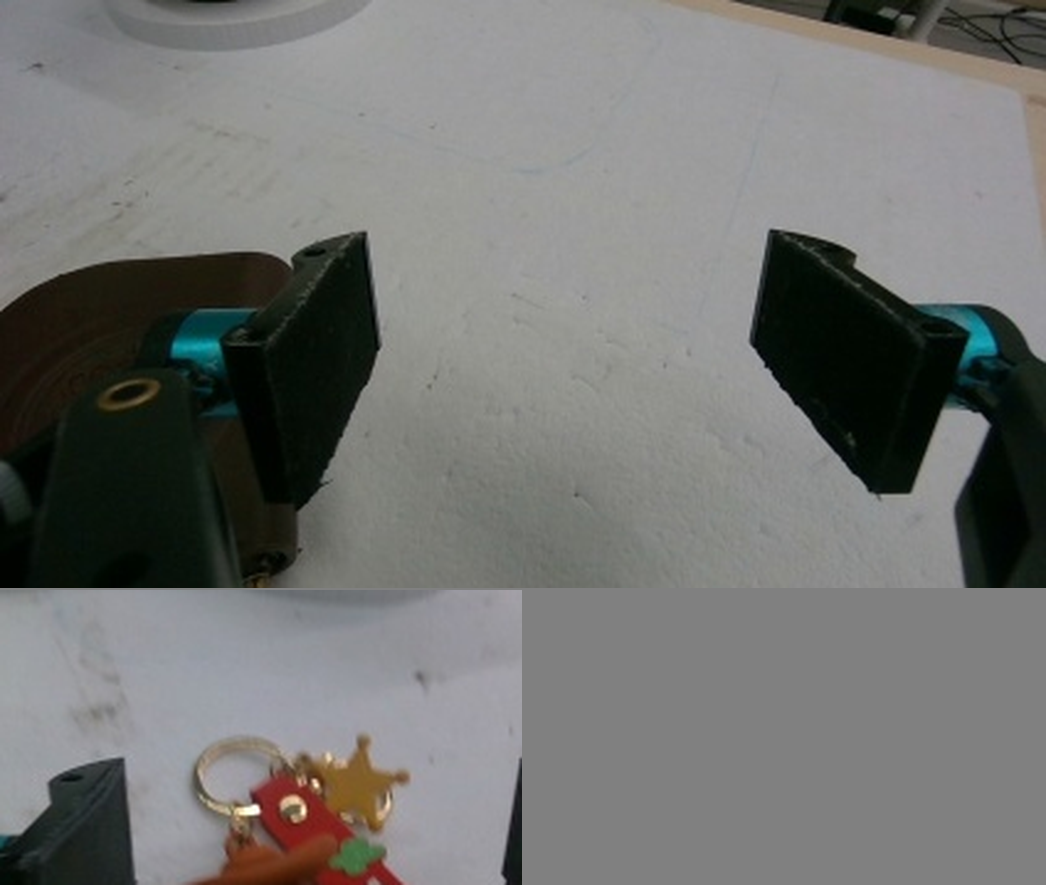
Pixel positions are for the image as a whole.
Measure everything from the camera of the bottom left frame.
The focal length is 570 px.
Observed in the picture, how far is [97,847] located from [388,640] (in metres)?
0.18

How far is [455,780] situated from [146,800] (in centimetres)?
9.9

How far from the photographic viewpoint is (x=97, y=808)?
87mm

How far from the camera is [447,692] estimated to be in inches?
8.48

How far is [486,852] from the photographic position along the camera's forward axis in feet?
0.54

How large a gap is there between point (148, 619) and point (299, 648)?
0.06 m

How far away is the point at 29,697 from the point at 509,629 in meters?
0.20

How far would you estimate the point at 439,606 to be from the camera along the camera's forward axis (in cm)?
25.9

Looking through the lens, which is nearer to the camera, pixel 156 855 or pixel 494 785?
pixel 156 855

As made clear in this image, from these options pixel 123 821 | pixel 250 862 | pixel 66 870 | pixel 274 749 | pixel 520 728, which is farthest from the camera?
pixel 520 728

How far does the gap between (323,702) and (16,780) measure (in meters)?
0.10

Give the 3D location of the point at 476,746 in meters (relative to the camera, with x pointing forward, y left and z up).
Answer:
(0.196, -0.075, -0.003)

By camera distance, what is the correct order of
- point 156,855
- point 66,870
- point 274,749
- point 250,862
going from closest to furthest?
point 66,870 < point 250,862 < point 156,855 < point 274,749

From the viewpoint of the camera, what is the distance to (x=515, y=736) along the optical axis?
0.20 m

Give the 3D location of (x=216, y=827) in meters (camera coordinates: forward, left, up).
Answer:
(0.160, 0.013, -0.026)

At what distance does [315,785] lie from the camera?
0.554ft

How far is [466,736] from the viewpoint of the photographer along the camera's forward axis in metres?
0.20

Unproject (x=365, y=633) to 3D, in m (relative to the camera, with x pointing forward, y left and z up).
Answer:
(0.237, -0.043, 0.043)

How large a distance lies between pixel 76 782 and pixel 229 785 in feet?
0.27

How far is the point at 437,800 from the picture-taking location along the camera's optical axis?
176mm

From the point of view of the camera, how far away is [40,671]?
19.8 centimetres

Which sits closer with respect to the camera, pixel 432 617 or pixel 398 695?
pixel 398 695
